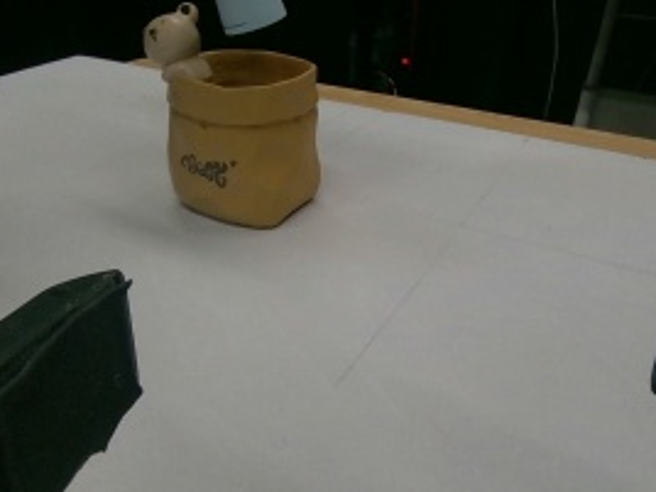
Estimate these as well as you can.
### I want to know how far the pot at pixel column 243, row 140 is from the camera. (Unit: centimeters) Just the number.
25.9

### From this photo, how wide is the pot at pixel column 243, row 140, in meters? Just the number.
0.075

